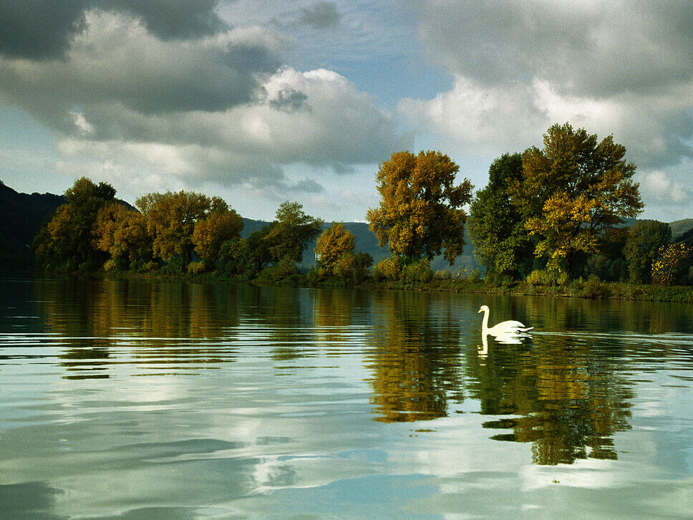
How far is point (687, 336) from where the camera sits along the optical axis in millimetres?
17933

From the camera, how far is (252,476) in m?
4.58

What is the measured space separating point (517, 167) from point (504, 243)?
9.46m

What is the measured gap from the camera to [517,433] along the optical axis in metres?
5.88

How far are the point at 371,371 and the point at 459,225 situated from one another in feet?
194

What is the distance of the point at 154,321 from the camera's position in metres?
19.2

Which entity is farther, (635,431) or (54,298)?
(54,298)

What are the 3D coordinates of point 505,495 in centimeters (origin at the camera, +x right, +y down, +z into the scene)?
(116, 172, 426)

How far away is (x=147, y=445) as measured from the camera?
210 inches

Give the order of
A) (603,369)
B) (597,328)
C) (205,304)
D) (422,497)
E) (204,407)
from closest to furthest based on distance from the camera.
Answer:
(422,497) < (204,407) < (603,369) < (597,328) < (205,304)

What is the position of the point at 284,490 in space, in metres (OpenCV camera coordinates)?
(-0.45, 1.69, 4.28)

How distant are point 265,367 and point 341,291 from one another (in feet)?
151

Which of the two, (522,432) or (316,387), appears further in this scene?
(316,387)

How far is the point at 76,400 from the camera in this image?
725cm

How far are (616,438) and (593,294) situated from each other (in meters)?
49.1

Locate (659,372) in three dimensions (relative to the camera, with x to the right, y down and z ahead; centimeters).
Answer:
(573, 205, 1059)

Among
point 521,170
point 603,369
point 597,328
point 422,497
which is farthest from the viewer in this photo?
point 521,170

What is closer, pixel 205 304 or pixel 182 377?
pixel 182 377

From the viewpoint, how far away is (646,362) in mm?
12018

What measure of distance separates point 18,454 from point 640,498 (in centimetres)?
505

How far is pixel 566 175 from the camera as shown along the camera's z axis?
5500 centimetres

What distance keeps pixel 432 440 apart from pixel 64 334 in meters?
12.1

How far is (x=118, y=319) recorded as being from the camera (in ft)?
63.3
